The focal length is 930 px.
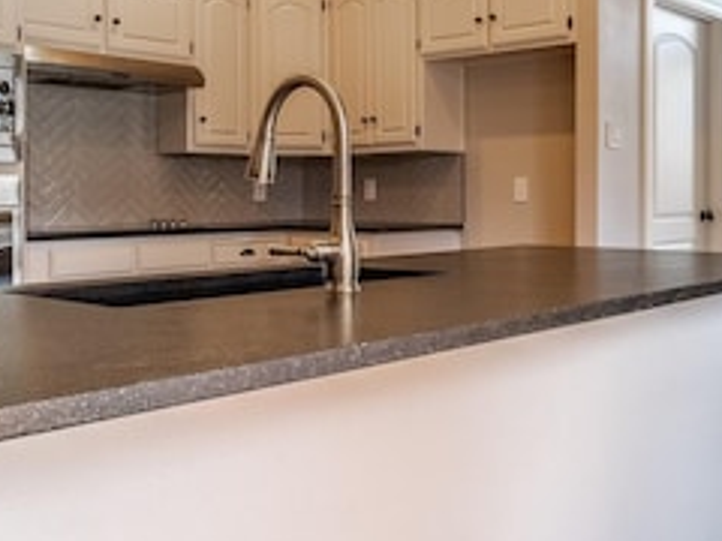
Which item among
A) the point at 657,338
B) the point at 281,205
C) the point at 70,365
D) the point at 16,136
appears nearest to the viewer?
the point at 70,365

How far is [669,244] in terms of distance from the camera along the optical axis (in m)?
4.60

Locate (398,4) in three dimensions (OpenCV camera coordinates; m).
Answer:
(0.21, -1.38, 4.85)

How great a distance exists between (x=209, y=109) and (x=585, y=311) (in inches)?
155

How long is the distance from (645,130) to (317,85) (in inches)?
116

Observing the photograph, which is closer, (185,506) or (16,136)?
(185,506)

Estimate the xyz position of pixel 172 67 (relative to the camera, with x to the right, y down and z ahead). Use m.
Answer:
(-0.88, -1.00, 4.77)

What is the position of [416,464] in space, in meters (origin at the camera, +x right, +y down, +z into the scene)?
(0.10, 0.31, 1.52)

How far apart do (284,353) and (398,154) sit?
4.34 metres

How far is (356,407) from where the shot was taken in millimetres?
1429

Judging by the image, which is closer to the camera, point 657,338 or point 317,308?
point 317,308

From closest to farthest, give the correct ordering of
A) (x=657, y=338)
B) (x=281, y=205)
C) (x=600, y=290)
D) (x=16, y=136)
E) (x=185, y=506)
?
(x=185, y=506), (x=600, y=290), (x=657, y=338), (x=16, y=136), (x=281, y=205)

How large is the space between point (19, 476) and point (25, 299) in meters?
0.55

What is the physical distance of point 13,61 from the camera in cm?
424

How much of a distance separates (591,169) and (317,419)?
2.96m

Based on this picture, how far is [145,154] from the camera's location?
205 inches

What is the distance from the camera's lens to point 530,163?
4.68 meters

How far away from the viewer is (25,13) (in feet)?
14.5

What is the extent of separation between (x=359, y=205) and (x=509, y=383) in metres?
3.92

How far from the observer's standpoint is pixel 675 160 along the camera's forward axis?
4.74 m

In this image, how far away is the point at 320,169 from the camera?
19.3 ft

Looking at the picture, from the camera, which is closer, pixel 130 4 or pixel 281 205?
pixel 130 4

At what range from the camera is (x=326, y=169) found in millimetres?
5856
